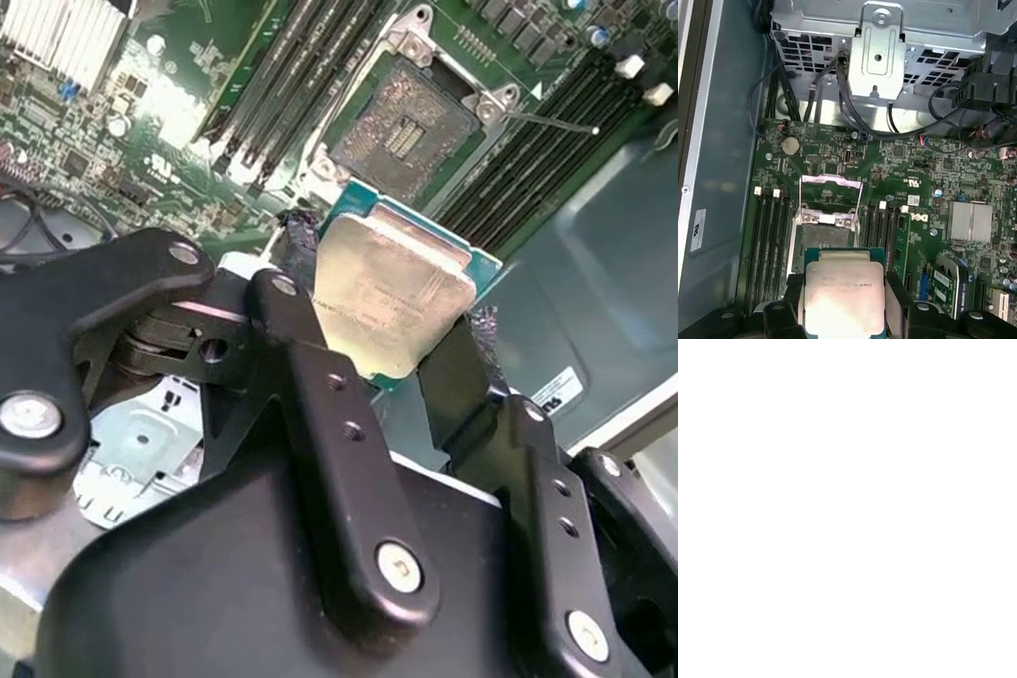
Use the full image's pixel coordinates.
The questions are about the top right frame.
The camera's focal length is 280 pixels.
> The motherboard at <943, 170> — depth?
~327 mm
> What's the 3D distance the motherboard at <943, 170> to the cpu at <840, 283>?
~219 mm
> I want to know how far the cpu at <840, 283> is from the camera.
~148 mm
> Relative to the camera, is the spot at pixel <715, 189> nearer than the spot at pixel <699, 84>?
no
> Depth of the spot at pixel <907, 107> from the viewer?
~345 mm
